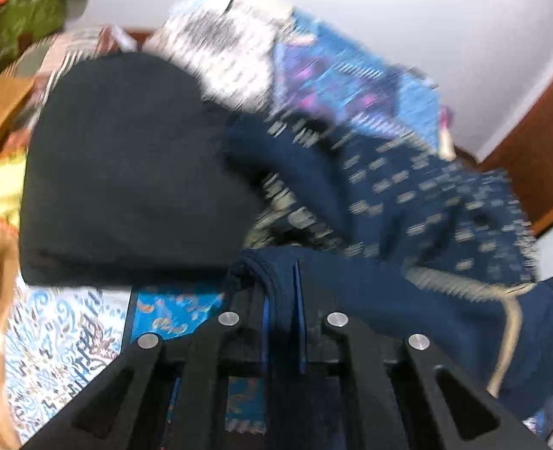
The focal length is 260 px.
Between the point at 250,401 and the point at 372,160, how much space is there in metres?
0.231

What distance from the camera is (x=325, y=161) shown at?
0.219 m

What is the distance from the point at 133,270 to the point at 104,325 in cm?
7.6

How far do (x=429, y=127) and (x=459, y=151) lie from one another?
163.5 cm

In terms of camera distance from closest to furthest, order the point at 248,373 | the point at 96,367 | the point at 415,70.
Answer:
the point at 248,373
the point at 96,367
the point at 415,70

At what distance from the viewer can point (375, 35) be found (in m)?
1.005

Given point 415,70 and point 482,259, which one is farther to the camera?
point 415,70

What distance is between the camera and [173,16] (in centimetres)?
31.6

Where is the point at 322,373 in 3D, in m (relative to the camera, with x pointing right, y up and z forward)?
(0.013, -0.043, 0.066)

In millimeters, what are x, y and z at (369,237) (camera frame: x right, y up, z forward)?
(68, -10, 183)

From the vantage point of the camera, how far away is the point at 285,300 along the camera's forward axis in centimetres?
9.4

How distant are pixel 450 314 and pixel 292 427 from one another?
0.394 feet

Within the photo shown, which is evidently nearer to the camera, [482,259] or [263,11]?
[482,259]

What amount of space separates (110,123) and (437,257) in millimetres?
287

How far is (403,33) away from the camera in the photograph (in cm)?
97.0

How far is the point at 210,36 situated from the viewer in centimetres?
31.1

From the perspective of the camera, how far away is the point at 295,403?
0.282 ft

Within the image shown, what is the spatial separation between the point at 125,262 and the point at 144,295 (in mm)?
78

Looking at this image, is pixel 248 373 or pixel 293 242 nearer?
pixel 248 373

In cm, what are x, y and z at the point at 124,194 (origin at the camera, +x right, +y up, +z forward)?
(-9.3, 1.7, 14.2)

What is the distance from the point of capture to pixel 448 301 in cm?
14.7

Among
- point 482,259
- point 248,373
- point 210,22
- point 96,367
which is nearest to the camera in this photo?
point 248,373

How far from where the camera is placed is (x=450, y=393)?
4.8cm
